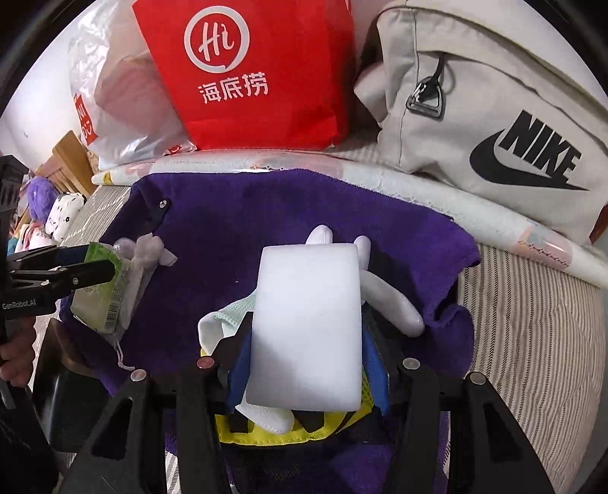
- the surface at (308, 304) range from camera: 4.0 inches
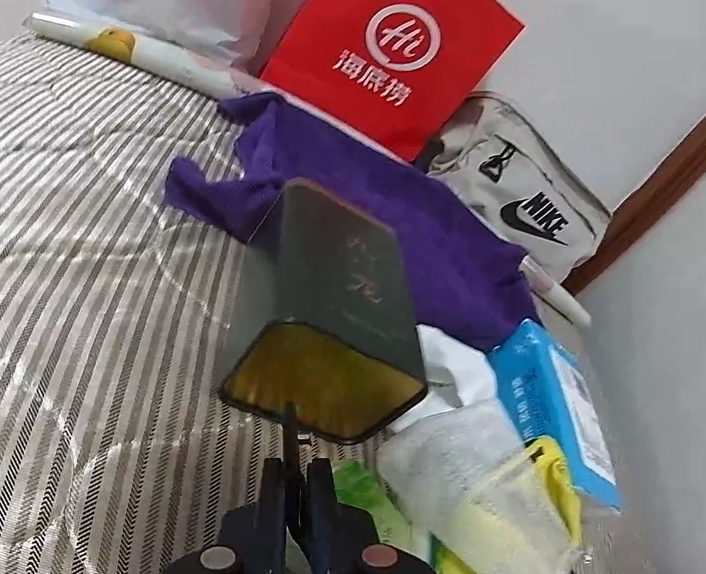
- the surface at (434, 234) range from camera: 19.2 inches
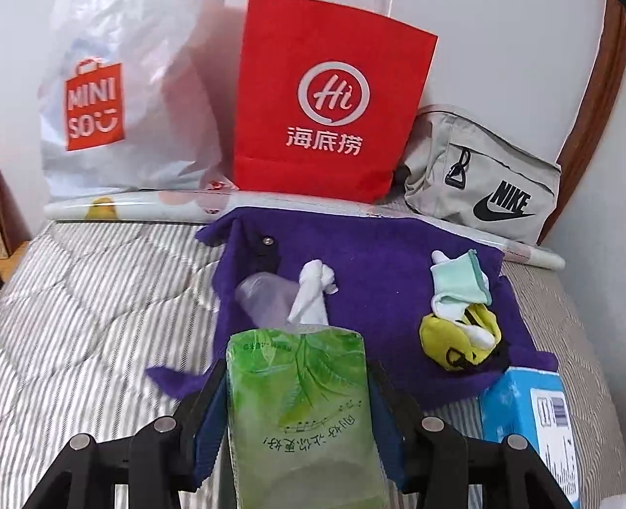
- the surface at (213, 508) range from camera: 5.5 inches
